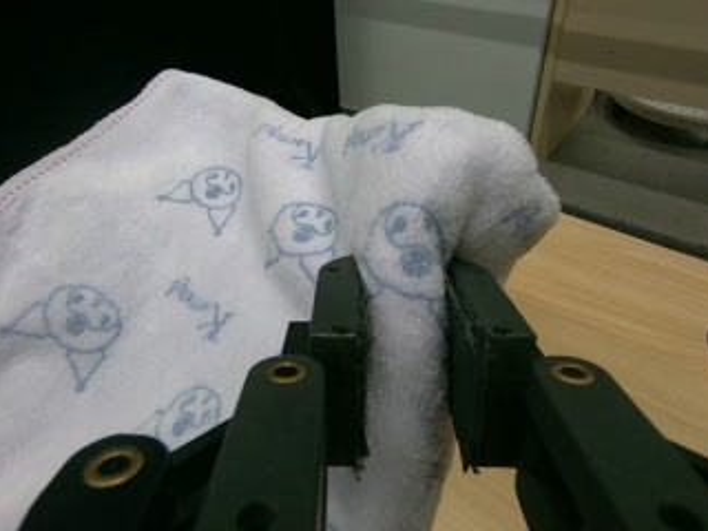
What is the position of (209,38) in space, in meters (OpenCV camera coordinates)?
(-0.353, -0.552, 1.167)

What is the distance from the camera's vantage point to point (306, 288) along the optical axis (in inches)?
4.55

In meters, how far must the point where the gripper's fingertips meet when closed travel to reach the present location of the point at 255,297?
0.036

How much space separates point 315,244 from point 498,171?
0.168ft

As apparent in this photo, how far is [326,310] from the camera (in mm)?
81

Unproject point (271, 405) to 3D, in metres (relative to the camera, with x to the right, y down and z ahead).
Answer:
(-0.011, 0.018, 0.062)

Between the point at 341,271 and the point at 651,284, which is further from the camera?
the point at 651,284

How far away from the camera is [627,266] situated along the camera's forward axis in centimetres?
41.5

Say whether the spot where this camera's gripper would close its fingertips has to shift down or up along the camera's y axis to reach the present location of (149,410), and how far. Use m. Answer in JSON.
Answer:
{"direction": "down", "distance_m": 0.025}

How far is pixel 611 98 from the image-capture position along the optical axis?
1.842 meters

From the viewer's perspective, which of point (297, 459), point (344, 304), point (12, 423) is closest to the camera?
point (297, 459)

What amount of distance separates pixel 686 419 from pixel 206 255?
330 mm

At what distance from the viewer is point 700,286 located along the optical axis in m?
0.394

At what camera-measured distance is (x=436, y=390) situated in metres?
0.086

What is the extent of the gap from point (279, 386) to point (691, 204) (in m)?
1.628

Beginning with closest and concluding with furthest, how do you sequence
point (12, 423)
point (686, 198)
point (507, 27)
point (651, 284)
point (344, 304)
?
point (344, 304) < point (12, 423) < point (651, 284) < point (507, 27) < point (686, 198)

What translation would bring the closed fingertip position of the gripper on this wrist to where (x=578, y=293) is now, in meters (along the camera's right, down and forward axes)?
(0.177, 0.017, 0.286)

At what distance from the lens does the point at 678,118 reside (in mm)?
1555

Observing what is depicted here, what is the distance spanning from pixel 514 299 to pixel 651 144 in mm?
1537

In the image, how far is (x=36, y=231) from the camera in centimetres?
13.6

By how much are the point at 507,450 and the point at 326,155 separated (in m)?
0.095

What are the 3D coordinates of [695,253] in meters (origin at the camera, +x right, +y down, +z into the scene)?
(0.874, -0.031, 1.215)

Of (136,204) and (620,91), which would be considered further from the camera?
(620,91)

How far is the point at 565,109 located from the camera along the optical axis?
1.537 metres

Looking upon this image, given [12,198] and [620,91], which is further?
[620,91]

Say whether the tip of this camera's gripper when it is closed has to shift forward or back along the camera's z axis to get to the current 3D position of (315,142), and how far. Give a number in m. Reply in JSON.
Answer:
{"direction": "forward", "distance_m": 0.040}

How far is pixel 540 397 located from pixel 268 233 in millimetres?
86
